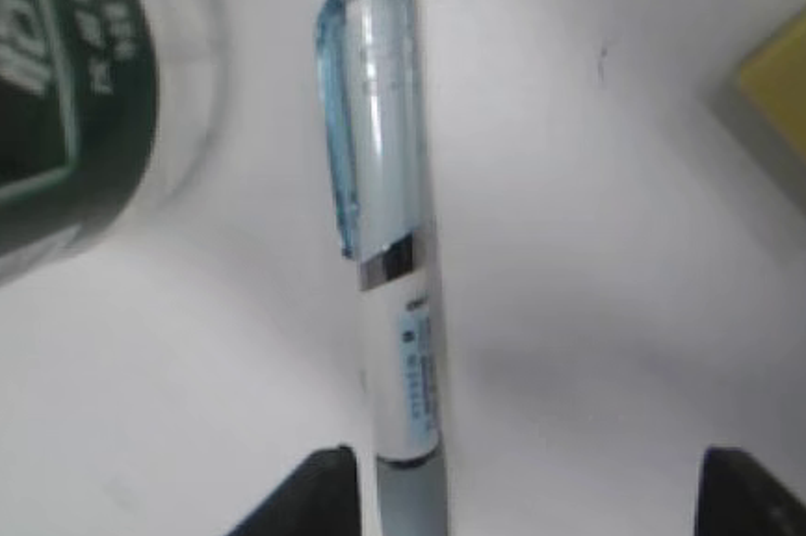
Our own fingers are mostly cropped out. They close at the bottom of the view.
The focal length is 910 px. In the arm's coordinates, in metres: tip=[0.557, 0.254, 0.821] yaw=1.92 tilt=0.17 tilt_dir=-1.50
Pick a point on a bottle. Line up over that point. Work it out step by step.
Bottle: at (67, 49)
Going straight down, the gripper lands at: (557, 377)
Error right in the picture ~ -0.054 m
Error up in the picture ~ 0.058 m
Picture right, in the arm's axes = (cos(yaw), sin(yaw)) = (cos(1.92), sin(1.92)) = (-0.342, 0.940)
Picture up, in the arm's axes = (-sin(yaw), cos(yaw)) = (-0.940, -0.342)
Move = error right * picture right + error up * picture up = -0.054 * (-0.342, 0.940) + 0.058 * (-0.940, -0.342) = (-0.036, -0.071) m
Goal = tip + move = (0.557, 0.254) + (-0.036, -0.071) = (0.521, 0.183) m
Distance to move = sqrt((-0.036)**2 + (-0.071)**2) = 0.080 m
Lined up before the move (within 0.02 m)? 0.080 >= 0.02, so no
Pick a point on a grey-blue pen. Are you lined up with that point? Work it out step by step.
Grey-blue pen: at (368, 73)
Going straight down, the gripper lands at: (557, 377)
Error right in the picture ~ -0.032 m
Error up in the picture ~ 0.052 m
Picture right, in the arm's axes = (cos(yaw), sin(yaw)) = (cos(1.92), sin(1.92)) = (-0.342, 0.940)
Picture up, in the arm's axes = (-sin(yaw), cos(yaw)) = (-0.940, -0.342)
Move = error right * picture right + error up * picture up = -0.032 * (-0.342, 0.940) + 0.052 * (-0.940, -0.342) = (-0.038, -0.048) m
Goal = tip + move = (0.557, 0.254) + (-0.038, -0.048) = (0.519, 0.206) m
Distance to move = sqrt((-0.038)**2 + (-0.048)**2) = 0.061 m
Lined up (within 0.02 m)? 0.061 >= 0.02, so no
